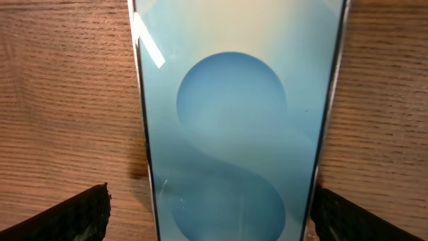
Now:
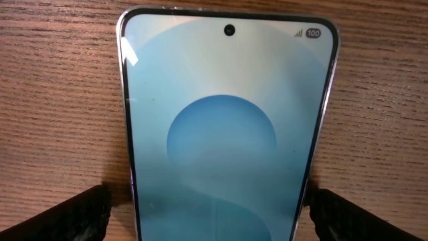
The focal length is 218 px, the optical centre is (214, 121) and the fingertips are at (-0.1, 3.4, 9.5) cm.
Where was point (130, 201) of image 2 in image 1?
[147, 172]
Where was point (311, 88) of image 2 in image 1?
[323, 40]
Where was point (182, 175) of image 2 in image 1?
[193, 137]
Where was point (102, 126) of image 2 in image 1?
[120, 92]
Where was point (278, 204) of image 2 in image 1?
[290, 171]
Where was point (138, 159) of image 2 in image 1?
[151, 124]
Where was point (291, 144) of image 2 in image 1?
[303, 104]
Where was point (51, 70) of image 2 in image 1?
[76, 40]
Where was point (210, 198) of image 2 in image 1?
[220, 163]
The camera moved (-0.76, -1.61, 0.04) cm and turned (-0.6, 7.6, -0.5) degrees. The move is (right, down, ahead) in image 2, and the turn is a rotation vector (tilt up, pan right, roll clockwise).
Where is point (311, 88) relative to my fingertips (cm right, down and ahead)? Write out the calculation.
Match in image 1: (323, 40)
Lens distortion: small
Corrected for the turn = (323, 40) rotated by (0.6, -7.6, 0.5) degrees = (290, 43)
Shift in y = 43 - 88 = -45 px
Pixels from centre = 43 - 121 = -78 px
Depth = (focal length · move down - pixels from centre · move ahead) / shift = (218 · (-1.61) - (-78) · 0.04) / (-45) = (-350.98 - (-3.12)) / (-45) = -347.86 / (-45) = 7.7 cm
Right of the camera = (x - centre x) · depth / focal length = (311 - 214) · 7.7 / 218 = 3.4 cm
Down from the camera = (y - centre y) · depth / focal length = (88 - 121) · 7.7 / 218 = -1.2 cm
Offset = (right, down, depth) - fingertips = (3.4, -1.2, 7.7) - (-0.1, 3.4, 9.5) = (3.5, -4.6, -1.8) cm
Would the fingertips close on that exact spot? no
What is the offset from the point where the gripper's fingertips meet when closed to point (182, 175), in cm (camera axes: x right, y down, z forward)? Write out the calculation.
Match in image 1: (193, 137)
Lens distortion: small
Corrected for the turn = (193, 137) rotated by (0.6, -7.6, 0.5) degrees = (163, 135)
Shift in y = 135 - 175 = -40 px
Pixels from centre = 135 - 121 = 14 px
Depth = (focal length · move down - pixels from centre · move ahead) / shift = (218 · (-1.61) - 14 · 0.04) / (-40) = (-350.98 - 0.56) / (-40) = -351.54 / (-40) = 8.8 cm
Right of the camera = (x - centre x) · depth / focal length = (182 - 214) · 8.8 / 218 = -1.3 cm
Down from the camera = (y - centre y) · depth / focal length = (175 - 121) · 8.8 / 218 = 2.2 cm
Offset = (right, down, depth) - fingertips = (-1.3, 2.2, 8.8) - (-0.1, 3.4, 9.5) = (-1.2, -1.2, -0.7) cm
Would the fingertips close on that exact spot? maybe
